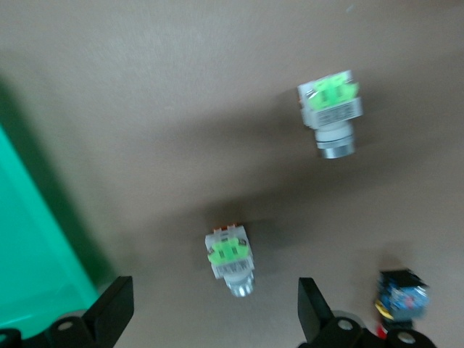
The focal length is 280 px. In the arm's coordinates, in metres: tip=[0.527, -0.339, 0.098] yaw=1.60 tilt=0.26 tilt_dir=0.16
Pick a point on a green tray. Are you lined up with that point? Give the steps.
Green tray: pixel (29, 254)
Where the gripper would land: (218, 207)
Error right in the image ~ -0.180 m
Error up in the image ~ -0.040 m
Image right, in the arm's axes = (cos(yaw), sin(yaw)) = (cos(1.60), sin(1.60)) = (-0.029, 1.000)
Image up, in the arm's axes = (-sin(yaw), cos(yaw)) = (-1.000, -0.029)
Move = error right * image right + error up * image up = -0.180 * (-0.029, 1.000) + (-0.040) * (-1.000, -0.029) = (0.045, -0.179) m
Target = tip + move = (0.527, -0.339) + (0.045, -0.179) = (0.572, -0.518) m
Length of the move = sqrt(0.045**2 + (-0.179)**2) = 0.185 m
Lined up (within 0.02 m)? 0.185 >= 0.02, so no
